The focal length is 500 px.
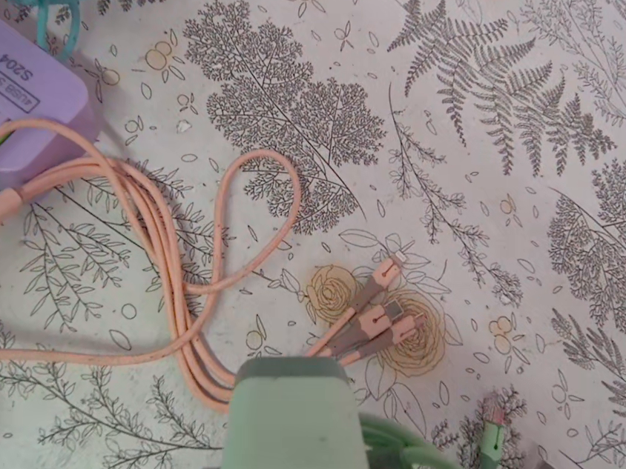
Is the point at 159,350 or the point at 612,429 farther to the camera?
the point at 612,429

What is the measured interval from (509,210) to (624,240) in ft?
0.256

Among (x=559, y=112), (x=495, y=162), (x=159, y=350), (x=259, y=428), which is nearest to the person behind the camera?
(x=259, y=428)

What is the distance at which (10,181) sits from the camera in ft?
0.619

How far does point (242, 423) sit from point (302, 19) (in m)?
0.240

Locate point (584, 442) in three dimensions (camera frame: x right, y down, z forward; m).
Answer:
(0.136, 0.098, 0.259)

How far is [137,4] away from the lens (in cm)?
25.4

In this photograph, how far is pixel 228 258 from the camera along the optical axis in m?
0.232

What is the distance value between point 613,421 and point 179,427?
0.721 ft

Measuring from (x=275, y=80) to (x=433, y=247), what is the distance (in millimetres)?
118

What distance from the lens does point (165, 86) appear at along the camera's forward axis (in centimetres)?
24.6

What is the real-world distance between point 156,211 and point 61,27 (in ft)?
0.332

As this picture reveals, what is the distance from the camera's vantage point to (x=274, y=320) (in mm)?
230

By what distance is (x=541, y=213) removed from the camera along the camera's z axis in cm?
29.2

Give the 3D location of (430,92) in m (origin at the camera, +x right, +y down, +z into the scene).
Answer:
(0.068, -0.078, 0.293)

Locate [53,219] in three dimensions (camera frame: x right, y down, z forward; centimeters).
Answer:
(-11.3, -0.6, 21.3)

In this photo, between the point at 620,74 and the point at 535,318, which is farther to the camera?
the point at 620,74

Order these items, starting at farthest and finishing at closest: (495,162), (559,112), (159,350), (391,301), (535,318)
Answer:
(559,112)
(495,162)
(535,318)
(391,301)
(159,350)

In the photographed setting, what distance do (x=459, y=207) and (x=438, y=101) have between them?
0.204 ft

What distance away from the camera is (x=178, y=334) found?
0.214 m

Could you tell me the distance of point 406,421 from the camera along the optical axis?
0.772 feet

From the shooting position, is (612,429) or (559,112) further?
(559,112)

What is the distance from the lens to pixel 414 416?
0.777 ft
